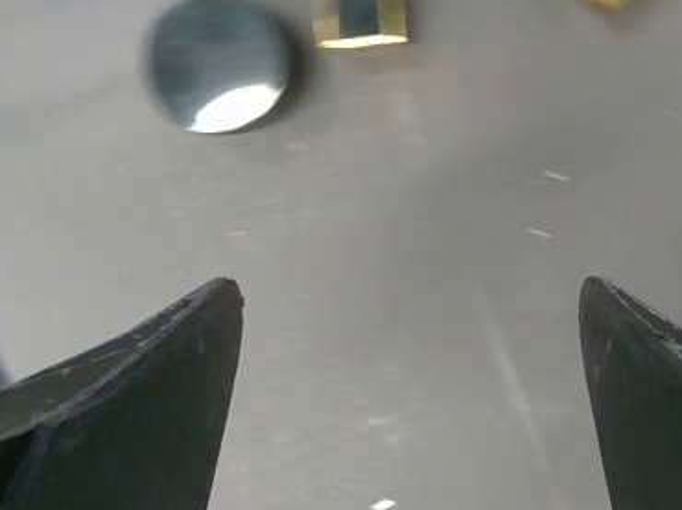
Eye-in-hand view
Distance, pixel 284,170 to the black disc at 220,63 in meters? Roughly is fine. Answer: ~0.05 m
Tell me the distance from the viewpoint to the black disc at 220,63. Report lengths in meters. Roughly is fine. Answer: ~0.23 m
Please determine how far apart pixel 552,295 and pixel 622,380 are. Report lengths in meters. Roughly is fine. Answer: ~0.14 m
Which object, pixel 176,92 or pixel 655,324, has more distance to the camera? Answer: Pixel 176,92
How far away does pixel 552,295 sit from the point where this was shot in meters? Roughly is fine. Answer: ~0.26 m
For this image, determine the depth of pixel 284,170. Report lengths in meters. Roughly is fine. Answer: ~0.26 m
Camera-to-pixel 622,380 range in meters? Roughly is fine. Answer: ~0.12 m
